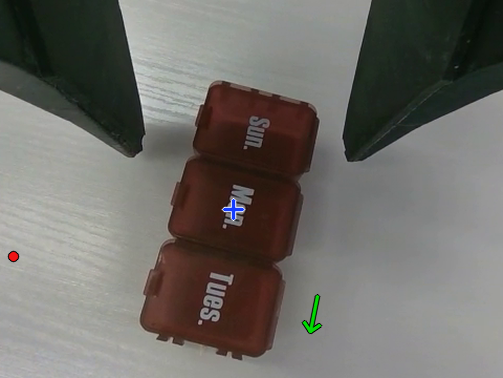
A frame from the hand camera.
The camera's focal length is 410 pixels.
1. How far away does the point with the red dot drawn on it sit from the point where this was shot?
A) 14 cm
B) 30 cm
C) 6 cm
A)
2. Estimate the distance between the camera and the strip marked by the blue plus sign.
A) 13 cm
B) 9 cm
A)
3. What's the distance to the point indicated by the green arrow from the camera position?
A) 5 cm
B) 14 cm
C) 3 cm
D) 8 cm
B)
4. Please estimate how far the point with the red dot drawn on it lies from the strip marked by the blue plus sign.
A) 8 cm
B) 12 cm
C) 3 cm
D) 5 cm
A)
